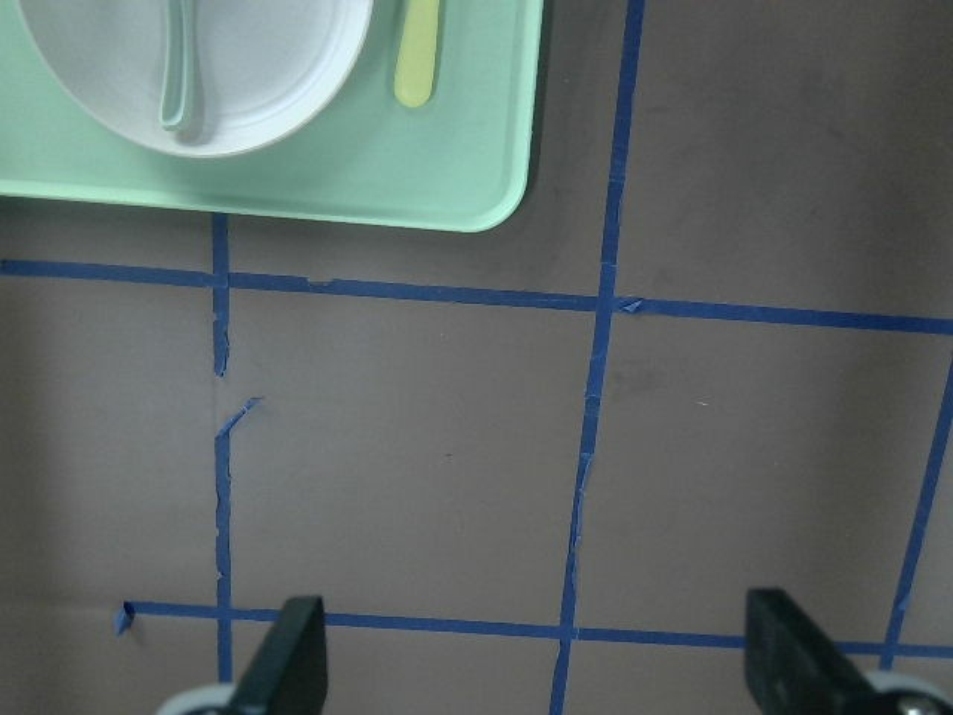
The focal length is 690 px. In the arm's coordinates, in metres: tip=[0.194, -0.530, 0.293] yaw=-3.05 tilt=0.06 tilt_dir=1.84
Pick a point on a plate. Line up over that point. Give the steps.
Plate: at (276, 58)
Going straight down, the gripper lands at: (496, 375)
Offset right in the picture ≈ -0.125 m
Offset up in the picture ≈ 0.193 m
Picture right, in the arm's axes = (cos(yaw), sin(yaw)) = (cos(-3.05), sin(-3.05)) = (-0.996, -0.091)
Picture up, in the arm's axes = (-sin(yaw), cos(yaw)) = (0.091, -0.996)
Move = offset right × picture right + offset up × picture up = -0.125 × (-0.996, -0.091) + 0.193 × (0.091, -0.996) = (0.142, -0.181) m
Target = tip + move = (0.194, -0.530) + (0.142, -0.181) = (0.336, -0.711) m
Length of the move = √(0.142² + (-0.181)²) = 0.230 m
Lined up before the move (within 0.02 m)? 0.230 ≥ 0.02, so no
